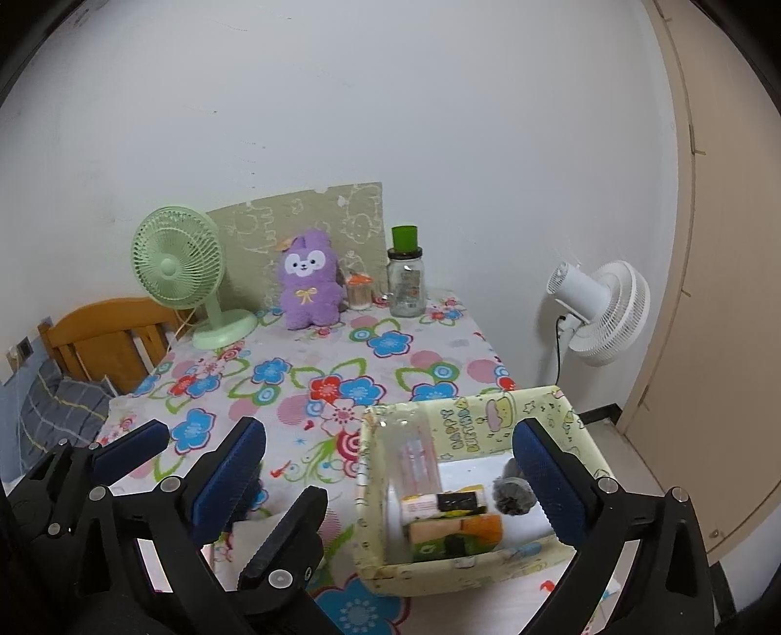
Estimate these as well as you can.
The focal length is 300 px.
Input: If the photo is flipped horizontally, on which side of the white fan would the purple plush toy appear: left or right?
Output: right
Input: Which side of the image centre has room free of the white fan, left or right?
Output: left
